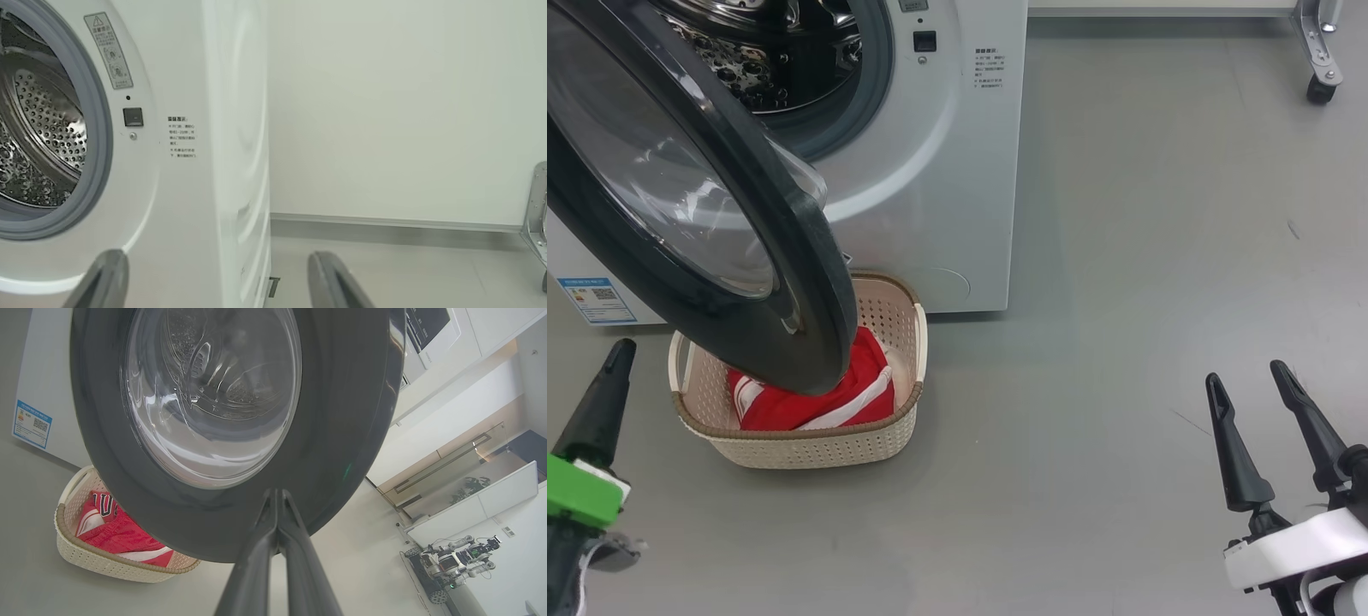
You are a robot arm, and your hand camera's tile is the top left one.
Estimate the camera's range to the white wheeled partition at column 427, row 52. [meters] About 1.085 m
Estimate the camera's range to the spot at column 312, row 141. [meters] About 1.167 m
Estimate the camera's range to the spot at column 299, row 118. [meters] About 1.157 m
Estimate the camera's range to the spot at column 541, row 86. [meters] About 1.072 m
